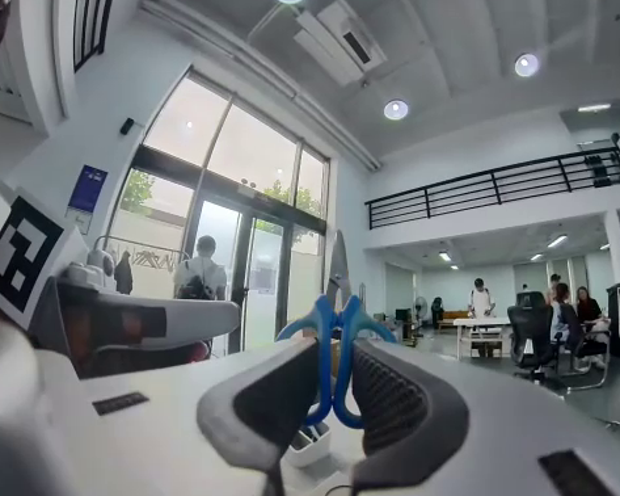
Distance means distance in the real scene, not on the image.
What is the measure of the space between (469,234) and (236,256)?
4005mm

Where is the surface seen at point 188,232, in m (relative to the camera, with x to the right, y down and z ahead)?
(-1.543, -0.182, 2.344)

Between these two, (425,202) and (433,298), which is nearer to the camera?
(425,202)

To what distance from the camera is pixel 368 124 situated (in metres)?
4.546

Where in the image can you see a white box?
(310,444)

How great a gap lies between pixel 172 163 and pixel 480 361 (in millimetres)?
5608

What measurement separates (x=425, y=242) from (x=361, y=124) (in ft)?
11.567

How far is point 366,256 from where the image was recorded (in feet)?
15.113

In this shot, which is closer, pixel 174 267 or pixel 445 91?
pixel 174 267

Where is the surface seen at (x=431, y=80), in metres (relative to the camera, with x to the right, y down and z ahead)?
(2.542, -3.713, 2.995)

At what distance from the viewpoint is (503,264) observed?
14.786ft

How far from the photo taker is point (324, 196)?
4.389m

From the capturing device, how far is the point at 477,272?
4.838m

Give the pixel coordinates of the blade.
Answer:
[336, 270]

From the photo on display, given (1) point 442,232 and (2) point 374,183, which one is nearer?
(1) point 442,232

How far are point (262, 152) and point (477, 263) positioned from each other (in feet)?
21.749

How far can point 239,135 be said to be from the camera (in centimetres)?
305.3

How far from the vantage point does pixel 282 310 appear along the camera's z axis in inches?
123.04

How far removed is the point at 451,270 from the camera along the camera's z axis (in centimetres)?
540.1
